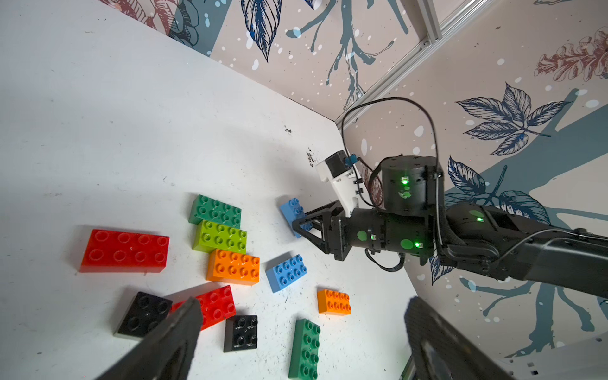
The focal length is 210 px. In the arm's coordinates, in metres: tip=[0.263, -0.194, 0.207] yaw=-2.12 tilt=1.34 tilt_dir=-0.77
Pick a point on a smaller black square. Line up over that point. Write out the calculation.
Smaller black square: pixel (241, 325)
Where the gripper would land: (158, 360)
Error right in the picture ≈ 0.066 m
Error up in the picture ≈ 0.034 m
Picture right, in the arm's axes = (cos(yaw), sin(yaw)) = (cos(-2.12), sin(-2.12)) = (-0.522, -0.853)
Picture up, in the arm's axes = (-sin(yaw), cos(yaw)) = (0.853, -0.522)
Move = error right * picture right + error up * picture up = 0.066 * (-0.522, -0.853) + 0.034 * (0.853, -0.522) = (-0.005, -0.074) m
Goal = tip + move = (0.263, -0.194) + (-0.005, -0.074) = (0.258, -0.268) m
Distance to move = sqrt((-0.005)^2 + (-0.074)^2) = 0.074 m
Lined up before the move (within 0.02 m)? 0.074 >= 0.02, so no
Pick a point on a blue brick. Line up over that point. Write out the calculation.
Blue brick: pixel (281, 275)
Where the gripper would land: (158, 360)
Error right in the picture ≈ 0.121 m
Error up in the picture ≈ 0.105 m
Picture right, in the arm's axes = (cos(yaw), sin(yaw)) = (cos(-2.12), sin(-2.12)) = (-0.522, -0.853)
Picture up, in the arm's axes = (-sin(yaw), cos(yaw)) = (0.853, -0.522)
Move = error right * picture right + error up * picture up = 0.121 * (-0.522, -0.853) + 0.105 * (0.853, -0.522) = (0.026, -0.158) m
Goal = tip + move = (0.263, -0.194) + (0.026, -0.158) = (0.289, -0.352) m
Distance to move = sqrt(0.026^2 + (-0.158)^2) = 0.160 m
Lined up before the move (within 0.02 m)? 0.160 >= 0.02, so no
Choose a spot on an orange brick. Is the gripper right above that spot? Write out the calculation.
Orange brick: pixel (233, 268)
Where the gripper would land: (158, 360)
Error right in the picture ≈ 0.041 m
Error up in the picture ≈ 0.087 m
Picture right, in the arm's axes = (cos(yaw), sin(yaw)) = (cos(-2.12), sin(-2.12)) = (-0.522, -0.853)
Picture up, in the arm's axes = (-sin(yaw), cos(yaw)) = (0.853, -0.522)
Move = error right * picture right + error up * picture up = 0.041 * (-0.522, -0.853) + 0.087 * (0.853, -0.522) = (0.053, -0.080) m
Goal = tip + move = (0.263, -0.194) + (0.053, -0.080) = (0.316, -0.274) m
Distance to move = sqrt(0.053^2 + (-0.080)^2) = 0.096 m
Lined up (within 0.02 m)? 0.096 >= 0.02, so no
